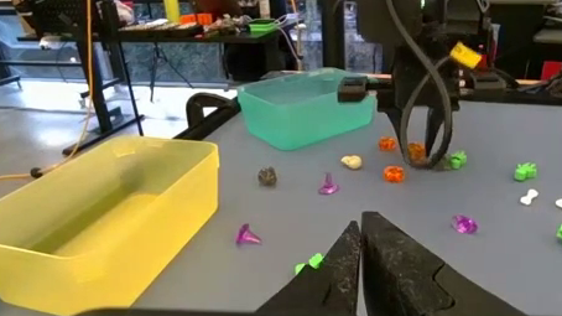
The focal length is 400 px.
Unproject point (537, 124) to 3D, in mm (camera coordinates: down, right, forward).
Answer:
(-49, 379, 561)

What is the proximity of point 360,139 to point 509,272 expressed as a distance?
0.955ft

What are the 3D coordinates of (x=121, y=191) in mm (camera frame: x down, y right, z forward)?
(36, -171, 446)

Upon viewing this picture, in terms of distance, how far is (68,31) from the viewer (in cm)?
230.9

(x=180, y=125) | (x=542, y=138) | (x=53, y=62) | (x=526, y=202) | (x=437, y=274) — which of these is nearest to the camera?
(x=437, y=274)

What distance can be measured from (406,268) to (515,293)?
27.6cm

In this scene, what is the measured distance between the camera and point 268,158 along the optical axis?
52.8 cm

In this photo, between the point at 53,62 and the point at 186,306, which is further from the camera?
the point at 53,62

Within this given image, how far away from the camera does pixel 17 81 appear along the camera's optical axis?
13.580 ft

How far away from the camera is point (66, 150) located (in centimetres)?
288.0

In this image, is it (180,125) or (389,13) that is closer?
(389,13)

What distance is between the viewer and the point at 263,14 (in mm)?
2327

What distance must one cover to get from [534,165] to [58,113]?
393.1cm

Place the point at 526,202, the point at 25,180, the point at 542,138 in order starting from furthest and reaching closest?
the point at 25,180
the point at 542,138
the point at 526,202

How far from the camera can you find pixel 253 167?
19.88 inches

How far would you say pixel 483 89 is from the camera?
400mm

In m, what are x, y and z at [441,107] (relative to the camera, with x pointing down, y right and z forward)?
(-0.052, 0.164, 0.398)

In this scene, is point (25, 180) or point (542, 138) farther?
point (25, 180)

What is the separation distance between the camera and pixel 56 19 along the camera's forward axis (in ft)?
7.599

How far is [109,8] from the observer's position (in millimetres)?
2273

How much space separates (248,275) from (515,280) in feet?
0.691

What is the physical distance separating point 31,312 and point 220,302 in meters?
0.141

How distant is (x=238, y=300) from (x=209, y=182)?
0.128 meters
